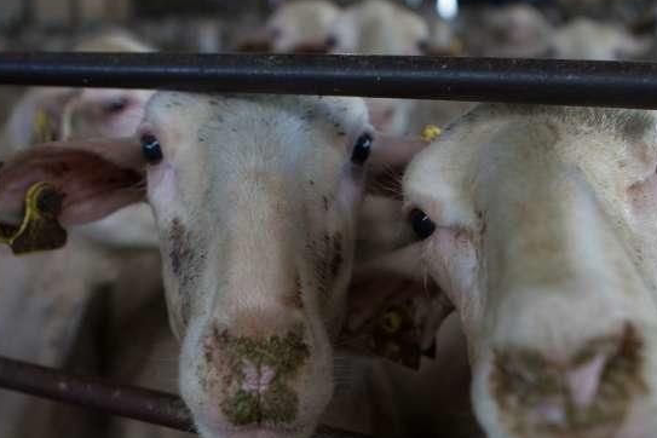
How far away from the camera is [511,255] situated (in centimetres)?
105

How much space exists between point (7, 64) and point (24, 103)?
118 centimetres

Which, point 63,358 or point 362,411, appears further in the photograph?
point 63,358

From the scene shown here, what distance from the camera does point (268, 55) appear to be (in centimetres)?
150

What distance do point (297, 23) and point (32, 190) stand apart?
4892 millimetres

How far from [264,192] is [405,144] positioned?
45cm

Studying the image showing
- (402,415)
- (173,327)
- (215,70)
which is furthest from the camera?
(402,415)

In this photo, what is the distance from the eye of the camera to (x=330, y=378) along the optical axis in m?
1.43

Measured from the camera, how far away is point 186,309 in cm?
161

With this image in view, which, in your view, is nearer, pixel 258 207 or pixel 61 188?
pixel 258 207

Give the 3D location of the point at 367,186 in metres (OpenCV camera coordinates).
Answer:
(0.08, -0.07, 1.94)

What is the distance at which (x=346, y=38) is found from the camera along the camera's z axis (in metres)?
6.30

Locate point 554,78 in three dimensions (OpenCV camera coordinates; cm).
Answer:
(31, -19, 122)

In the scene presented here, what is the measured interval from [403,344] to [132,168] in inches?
27.2

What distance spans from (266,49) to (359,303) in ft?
10.4

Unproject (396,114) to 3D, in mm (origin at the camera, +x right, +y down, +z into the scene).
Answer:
(297, -456, 3902)

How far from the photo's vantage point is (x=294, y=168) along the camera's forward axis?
5.42 ft

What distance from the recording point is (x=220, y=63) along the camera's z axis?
1.51 meters

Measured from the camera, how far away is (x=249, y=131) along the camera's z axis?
1679 mm

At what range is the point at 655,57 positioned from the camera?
7.66m

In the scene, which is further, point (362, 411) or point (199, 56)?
point (362, 411)

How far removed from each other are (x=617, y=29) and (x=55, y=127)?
7.39 m

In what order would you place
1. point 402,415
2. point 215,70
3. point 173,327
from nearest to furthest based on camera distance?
point 215,70, point 173,327, point 402,415
